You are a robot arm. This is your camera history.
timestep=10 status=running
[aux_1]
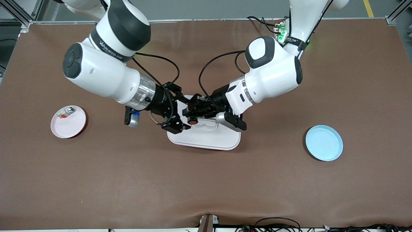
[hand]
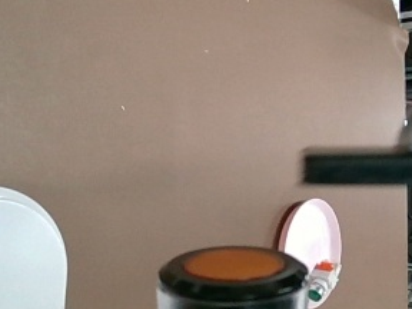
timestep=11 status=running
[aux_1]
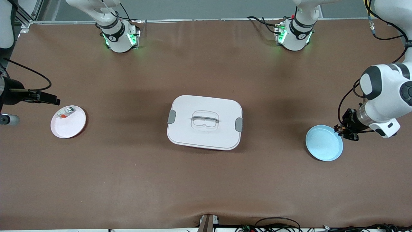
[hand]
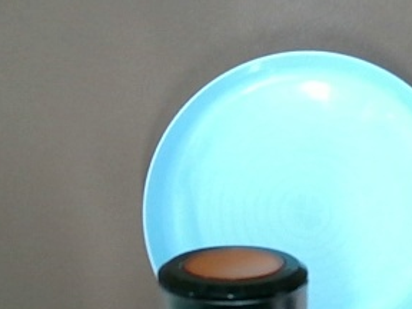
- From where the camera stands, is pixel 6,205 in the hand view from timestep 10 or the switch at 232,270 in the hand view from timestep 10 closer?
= switch at 232,270 in the hand view from timestep 10
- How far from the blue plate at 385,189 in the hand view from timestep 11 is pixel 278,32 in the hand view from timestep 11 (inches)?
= 4.4
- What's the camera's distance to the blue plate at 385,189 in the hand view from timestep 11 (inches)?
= 12.3
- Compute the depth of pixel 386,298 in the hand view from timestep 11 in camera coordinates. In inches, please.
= 12.5
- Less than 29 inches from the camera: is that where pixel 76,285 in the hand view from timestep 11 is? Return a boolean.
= true
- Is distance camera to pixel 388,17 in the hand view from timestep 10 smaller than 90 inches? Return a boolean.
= true
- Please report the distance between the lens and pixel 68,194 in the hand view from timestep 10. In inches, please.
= 22.8
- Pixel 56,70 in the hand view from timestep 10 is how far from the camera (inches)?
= 22.6
